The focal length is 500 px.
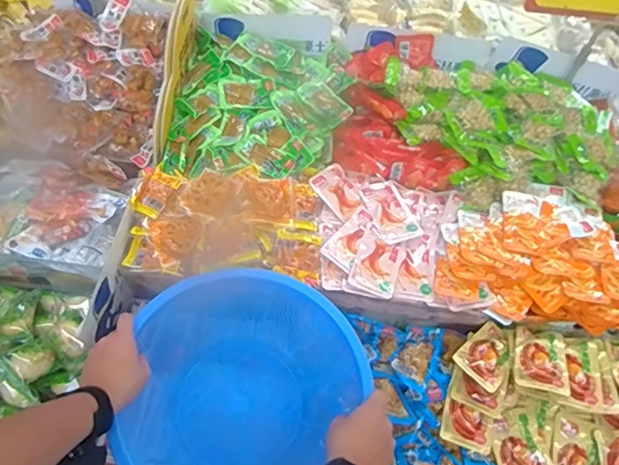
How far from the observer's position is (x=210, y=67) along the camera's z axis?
939 millimetres

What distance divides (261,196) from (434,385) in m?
0.403

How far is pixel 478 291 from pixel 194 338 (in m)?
0.460

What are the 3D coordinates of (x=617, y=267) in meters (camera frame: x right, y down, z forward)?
(0.492, 0.054, 0.825)

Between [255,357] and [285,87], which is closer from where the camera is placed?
[255,357]

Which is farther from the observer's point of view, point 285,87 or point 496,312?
point 285,87

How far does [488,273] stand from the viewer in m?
0.808

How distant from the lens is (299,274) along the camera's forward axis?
78.5cm

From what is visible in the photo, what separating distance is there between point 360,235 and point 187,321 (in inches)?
12.64

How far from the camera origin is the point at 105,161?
0.895 metres

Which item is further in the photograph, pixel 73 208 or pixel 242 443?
pixel 73 208

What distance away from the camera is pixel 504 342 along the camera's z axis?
816 millimetres

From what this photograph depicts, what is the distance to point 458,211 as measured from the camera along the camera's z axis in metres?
0.876

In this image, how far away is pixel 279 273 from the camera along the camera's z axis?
779 millimetres

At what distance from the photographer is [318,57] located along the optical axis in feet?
3.262

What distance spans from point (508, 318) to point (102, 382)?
0.594 meters

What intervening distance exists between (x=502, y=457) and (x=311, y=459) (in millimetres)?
273

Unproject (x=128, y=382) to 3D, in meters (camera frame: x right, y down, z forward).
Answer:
(-0.225, 0.185, 0.613)

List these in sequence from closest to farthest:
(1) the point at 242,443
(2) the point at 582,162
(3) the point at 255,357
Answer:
(1) the point at 242,443, (3) the point at 255,357, (2) the point at 582,162

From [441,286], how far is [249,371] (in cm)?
33.5

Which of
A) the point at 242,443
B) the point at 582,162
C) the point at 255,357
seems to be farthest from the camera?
the point at 582,162

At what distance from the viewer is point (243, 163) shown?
0.876m

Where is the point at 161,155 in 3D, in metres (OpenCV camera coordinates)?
(-0.266, -0.138, 0.871)
